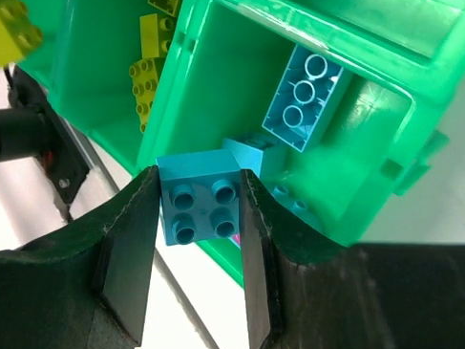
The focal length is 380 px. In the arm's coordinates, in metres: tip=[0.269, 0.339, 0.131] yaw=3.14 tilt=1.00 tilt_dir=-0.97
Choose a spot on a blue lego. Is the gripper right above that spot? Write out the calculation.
Blue lego: at (314, 83)
Going straight down, the gripper lands at: (199, 176)
Error right in the image ≈ 0.002 m
Error up in the image ≈ 0.037 m
Image right, in the arm's axes = (cos(yaw), sin(yaw)) = (cos(3.14), sin(3.14)) = (-1.000, 0.002)
Image up, in the arm's axes = (-sin(yaw), cos(yaw)) = (-0.002, -1.000)
Move = error right × image right + error up × image up = 0.002 × (-1.000, 0.002) + 0.037 × (-0.002, -1.000) = (-0.002, -0.037) m
Goal = tip + move = (0.269, 0.339) + (-0.002, -0.037) = (0.267, 0.302) m
Distance to move = √((-0.002)² + (-0.037)²) = 0.037 m
Lined up (within 0.02 m)? 0.037 ≥ 0.02, so no
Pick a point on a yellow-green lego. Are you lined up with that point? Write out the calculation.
Yellow-green lego: at (0, 27)
Going straight down, the gripper lands at: (199, 176)
Error right in the image ≈ -0.114 m
Error up in the image ≈ 0.067 m
Image right, in the arm's axes = (cos(yaw), sin(yaw)) = (cos(3.14), sin(3.14)) = (-1.000, 0.002)
Image up, in the arm's axes = (-sin(yaw), cos(yaw)) = (-0.002, -1.000)
Move = error right × image right + error up × image up = -0.114 × (-1.000, 0.002) + 0.067 × (-0.002, -1.000) = (0.114, -0.067) m
Goal = tip + move = (0.269, 0.339) + (0.114, -0.067) = (0.383, 0.272) m
Distance to move = √(0.114² + (-0.067)²) = 0.132 m
Lined up (within 0.02 m)? 0.132 ≥ 0.02, so no
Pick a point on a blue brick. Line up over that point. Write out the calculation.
Blue brick: at (259, 153)
Going straight down, the gripper lands at: (199, 176)
Error right in the image ≈ -0.028 m, ignoring height (the point only appears right of the landing spot because of the viewpoint)
Error up in the image ≈ -0.005 m, ignoring height (the point only appears above the landing spot because of the viewpoint)
Image right, in the arm's axes = (cos(yaw), sin(yaw)) = (cos(3.14), sin(3.14)) = (-1.000, 0.002)
Image up, in the arm's axes = (-sin(yaw), cos(yaw)) = (-0.002, -1.000)
Move = error right × image right + error up × image up = -0.028 × (-1.000, 0.002) + (-0.005) × (-0.002, -1.000) = (0.028, 0.005) m
Goal = tip + move = (0.269, 0.339) + (0.028, 0.005) = (0.297, 0.344) m
Distance to move = √(0.028² + 0.005²) = 0.028 m
Lined up before moving (within 0.02 m)? 0.028 ≥ 0.02, so no
